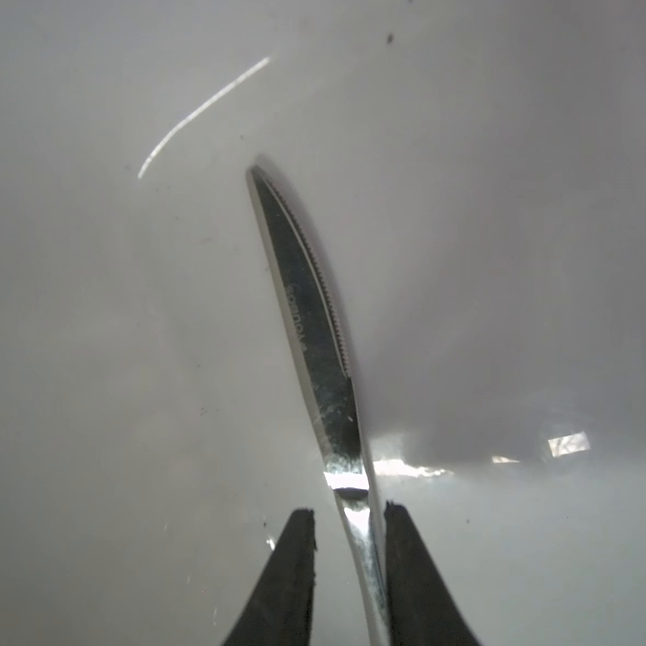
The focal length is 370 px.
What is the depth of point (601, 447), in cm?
9.4
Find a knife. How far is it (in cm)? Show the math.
Pixel: (312, 324)
Edge pixels: (308, 412), (354, 400)
Size in the image = sqrt((354 - 308)^2 + (412 - 400)^2) = 48 px
Actual size ≈ 1.4 cm
Distance = focal length * actual size / size in the image = 370 * 1.4 / 48 = 10.8 cm
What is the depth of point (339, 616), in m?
0.13
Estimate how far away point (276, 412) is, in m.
0.12
